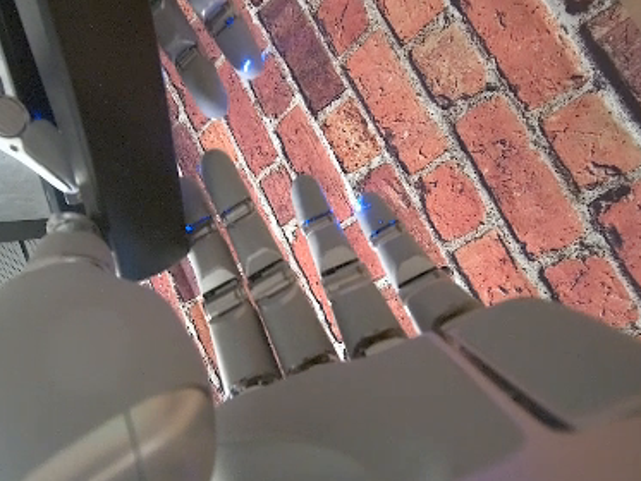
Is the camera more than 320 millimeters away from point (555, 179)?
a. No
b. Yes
b. Yes

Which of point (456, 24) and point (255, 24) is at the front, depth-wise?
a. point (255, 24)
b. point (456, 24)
b. point (456, 24)

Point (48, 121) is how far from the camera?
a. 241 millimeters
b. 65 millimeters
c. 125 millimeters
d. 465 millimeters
c. 125 millimeters

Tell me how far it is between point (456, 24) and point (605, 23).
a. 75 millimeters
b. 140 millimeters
b. 140 millimeters

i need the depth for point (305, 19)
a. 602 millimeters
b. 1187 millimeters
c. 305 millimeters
a. 602 millimeters

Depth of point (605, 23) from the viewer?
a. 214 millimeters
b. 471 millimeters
b. 471 millimeters

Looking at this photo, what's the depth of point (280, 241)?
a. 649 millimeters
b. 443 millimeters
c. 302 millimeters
a. 649 millimeters

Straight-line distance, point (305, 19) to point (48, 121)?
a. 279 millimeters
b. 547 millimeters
b. 547 millimeters

